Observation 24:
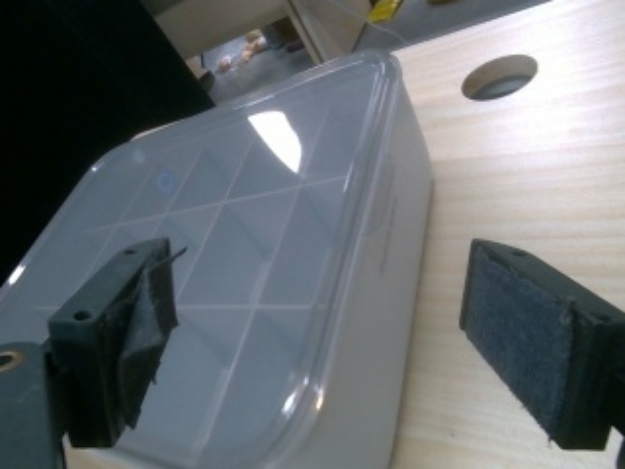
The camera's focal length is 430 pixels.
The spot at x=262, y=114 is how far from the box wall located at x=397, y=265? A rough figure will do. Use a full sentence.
The segment joining the box wall located at x=397, y=265 and the spot at x=262, y=114 has a length of 16 cm.

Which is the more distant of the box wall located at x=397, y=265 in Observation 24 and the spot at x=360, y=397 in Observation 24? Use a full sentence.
Between the spot at x=360, y=397 in Observation 24 and the box wall located at x=397, y=265 in Observation 24, the one that lies farther from the camera is the box wall located at x=397, y=265 in Observation 24.

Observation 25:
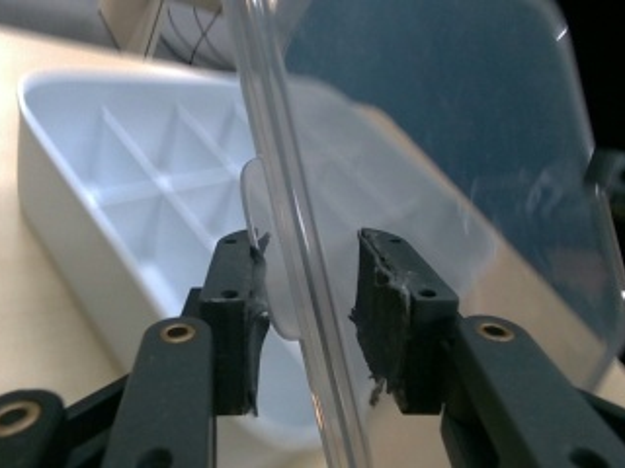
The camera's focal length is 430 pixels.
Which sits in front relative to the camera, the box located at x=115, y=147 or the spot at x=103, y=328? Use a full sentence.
Comparing the box located at x=115, y=147 and the spot at x=103, y=328, the smaller distance from the camera belongs to the spot at x=103, y=328.

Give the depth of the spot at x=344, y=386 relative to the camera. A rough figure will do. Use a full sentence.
In camera coordinates, the spot at x=344, y=386 has a depth of 10 cm.

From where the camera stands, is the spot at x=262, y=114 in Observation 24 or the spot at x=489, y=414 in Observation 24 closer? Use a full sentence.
The nearer to the camera, of the spot at x=262, y=114 in Observation 24 and the spot at x=489, y=414 in Observation 24, is the spot at x=489, y=414 in Observation 24.

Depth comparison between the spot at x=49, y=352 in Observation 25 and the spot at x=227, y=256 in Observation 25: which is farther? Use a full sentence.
Of the spot at x=49, y=352 in Observation 25 and the spot at x=227, y=256 in Observation 25, the one farther from the camera is the spot at x=49, y=352 in Observation 25.

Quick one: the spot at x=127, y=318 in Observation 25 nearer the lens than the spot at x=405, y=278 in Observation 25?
nope

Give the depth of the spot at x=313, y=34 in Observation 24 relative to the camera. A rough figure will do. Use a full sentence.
The depth of the spot at x=313, y=34 in Observation 24 is 198 cm.

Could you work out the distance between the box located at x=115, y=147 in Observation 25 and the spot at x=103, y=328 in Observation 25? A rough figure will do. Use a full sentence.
As the crow flies, the box located at x=115, y=147 in Observation 25 to the spot at x=103, y=328 in Observation 25 is 13 cm.

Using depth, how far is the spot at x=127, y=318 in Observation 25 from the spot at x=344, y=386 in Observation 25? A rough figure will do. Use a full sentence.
The distance of the spot at x=127, y=318 in Observation 25 from the spot at x=344, y=386 in Observation 25 is about 14 cm.

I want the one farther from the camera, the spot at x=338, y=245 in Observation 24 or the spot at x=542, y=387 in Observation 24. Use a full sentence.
When the spot at x=338, y=245 in Observation 24 and the spot at x=542, y=387 in Observation 24 are compared by camera distance, the farther is the spot at x=338, y=245 in Observation 24.

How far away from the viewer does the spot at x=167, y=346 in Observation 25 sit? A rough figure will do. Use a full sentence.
Along the camera's viewing axis, the spot at x=167, y=346 in Observation 25 is 6 cm out.

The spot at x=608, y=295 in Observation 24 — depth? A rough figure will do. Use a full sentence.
Measured from the camera, the spot at x=608, y=295 in Observation 24 is 20 cm away.

